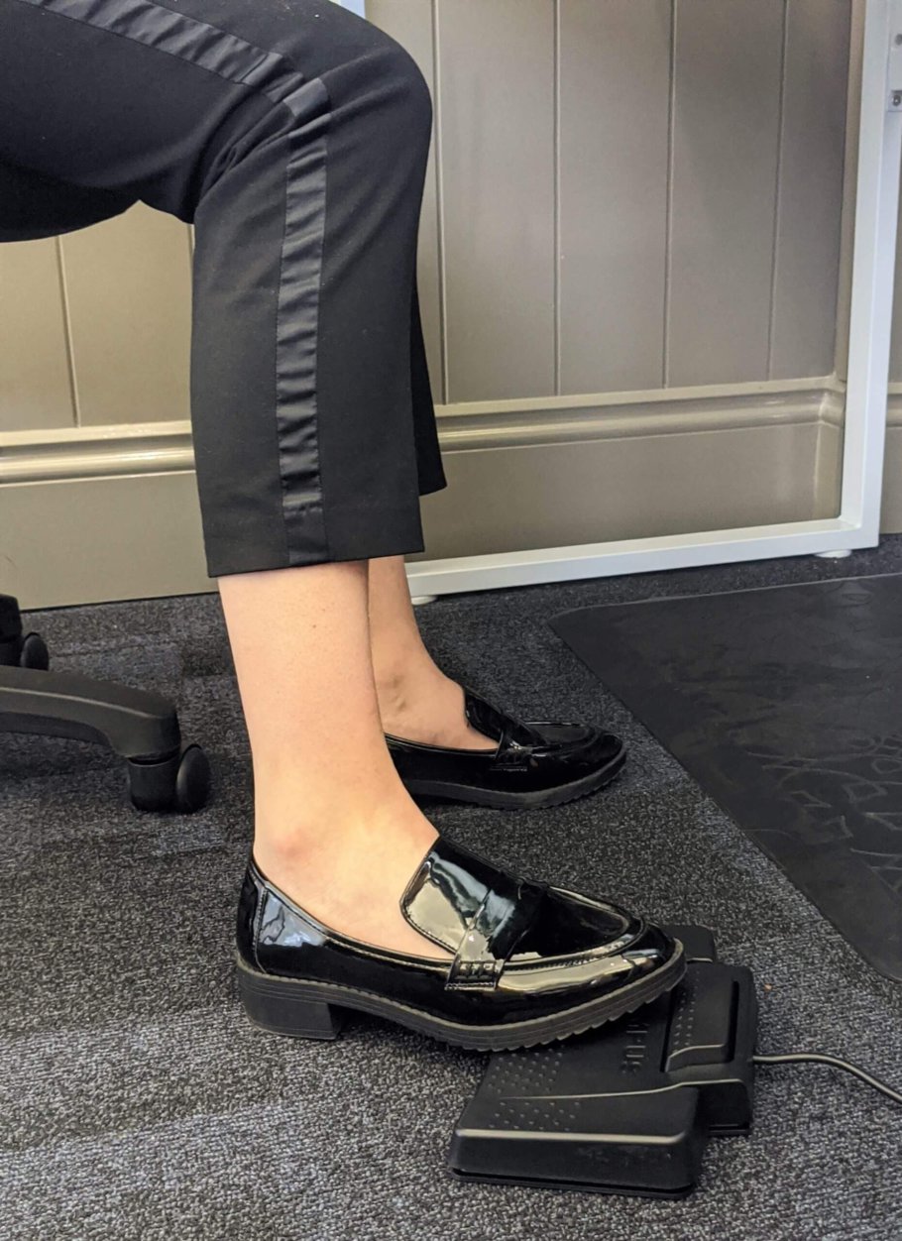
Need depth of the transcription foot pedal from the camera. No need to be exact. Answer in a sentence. I'd estimate 1008 mm.
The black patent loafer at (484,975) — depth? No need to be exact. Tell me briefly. 1055 mm.
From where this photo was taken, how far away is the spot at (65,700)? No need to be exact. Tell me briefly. Estimated at 1391 mm.
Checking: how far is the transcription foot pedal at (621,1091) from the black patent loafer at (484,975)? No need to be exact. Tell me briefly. Best guess: 105 mm.
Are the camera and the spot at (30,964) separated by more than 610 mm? Yes
